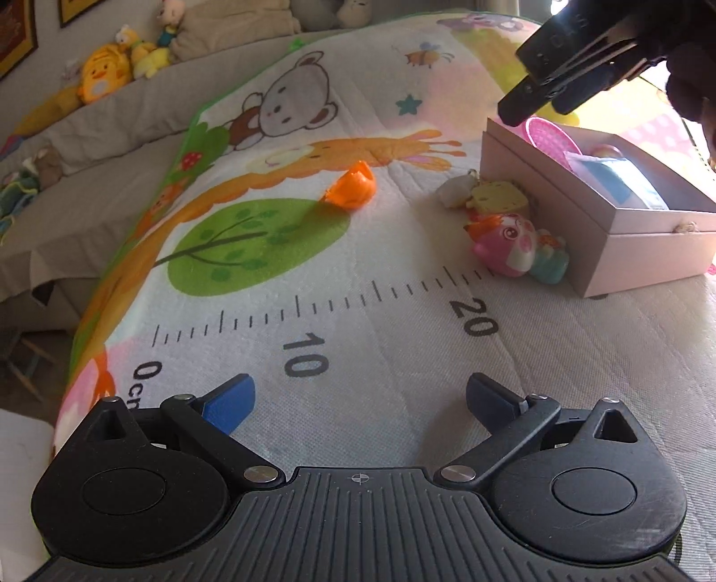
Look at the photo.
Input: Could you estimate how far the pink squishy toy at (515, 246) is from the camera (inches)? Leave out the unit.
Output: 7.4
Input: Determine the distance from the yellow cat keychain at (492, 195) to the orange cup at (351, 190). (Unit: inches) Leave out the unit.
Output: 4.6
Input: quick q: the pink box at (645, 251) farther from cam than the blue wipes pack at (622, 184)? Reply YES or NO.
Output: NO
Input: Report the depth value at the play mat at (358, 340). (Unit: inches) Leave out the unit.
Output: 7.3
